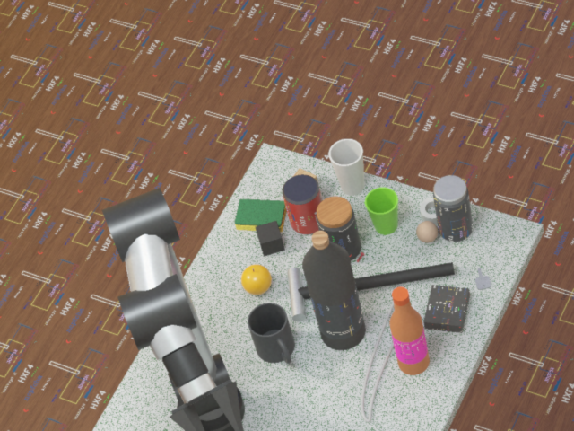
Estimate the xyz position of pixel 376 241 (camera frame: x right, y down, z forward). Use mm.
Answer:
(177, 52, 3677)

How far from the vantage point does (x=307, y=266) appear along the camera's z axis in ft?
11.037

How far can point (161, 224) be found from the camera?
3.046 m

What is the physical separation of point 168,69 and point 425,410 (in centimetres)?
211.6

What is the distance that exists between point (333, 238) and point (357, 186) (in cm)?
18.4

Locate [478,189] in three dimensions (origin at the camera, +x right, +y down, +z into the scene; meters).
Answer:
(0.504, -0.070, 4.884)

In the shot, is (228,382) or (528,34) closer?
(228,382)

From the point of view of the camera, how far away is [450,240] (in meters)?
3.638

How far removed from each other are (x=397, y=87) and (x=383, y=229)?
4.996 ft

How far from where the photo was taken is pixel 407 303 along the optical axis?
3.322 meters

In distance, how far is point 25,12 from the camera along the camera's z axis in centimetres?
553.6

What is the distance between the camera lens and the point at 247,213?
12.268 ft

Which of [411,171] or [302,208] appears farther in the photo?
[411,171]

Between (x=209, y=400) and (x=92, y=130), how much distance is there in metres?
1.961

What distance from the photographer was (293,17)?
210.65 inches

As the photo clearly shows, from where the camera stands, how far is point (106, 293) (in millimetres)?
4877

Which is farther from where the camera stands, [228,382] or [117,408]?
[117,408]

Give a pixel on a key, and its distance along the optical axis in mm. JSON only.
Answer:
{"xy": [482, 281], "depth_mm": 3578}
